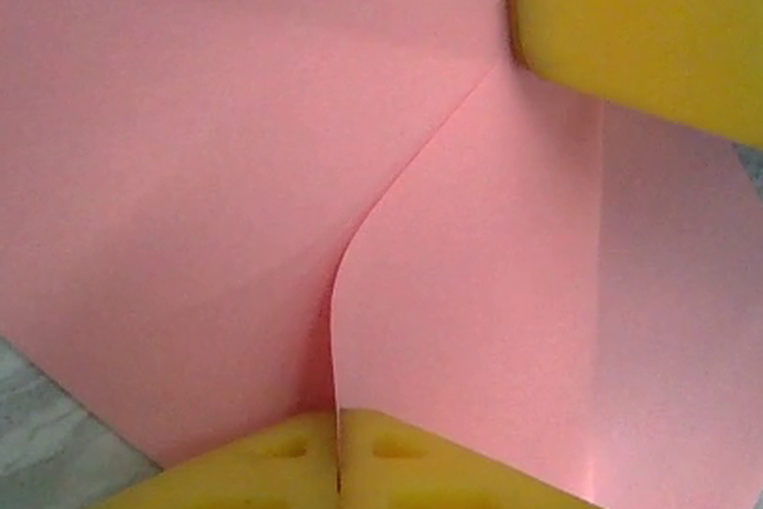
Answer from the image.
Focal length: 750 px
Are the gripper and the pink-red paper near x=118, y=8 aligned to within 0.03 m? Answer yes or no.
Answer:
no
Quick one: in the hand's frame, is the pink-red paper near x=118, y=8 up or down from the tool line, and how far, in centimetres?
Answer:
Move the gripper 5.4 cm up.
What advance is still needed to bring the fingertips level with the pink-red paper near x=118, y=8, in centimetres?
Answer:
Still 0.9 cm.
